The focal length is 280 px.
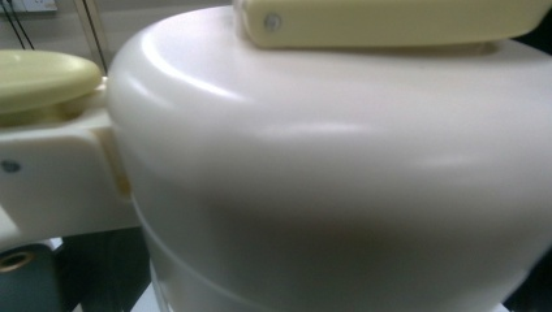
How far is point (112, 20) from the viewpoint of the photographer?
1.122m

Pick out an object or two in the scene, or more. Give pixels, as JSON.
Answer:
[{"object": "lid", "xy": [326, 161]}]

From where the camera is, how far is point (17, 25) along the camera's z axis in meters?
0.938

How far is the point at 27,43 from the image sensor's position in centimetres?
97.1

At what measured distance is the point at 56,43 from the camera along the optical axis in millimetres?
1029

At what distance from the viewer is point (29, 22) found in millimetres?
957
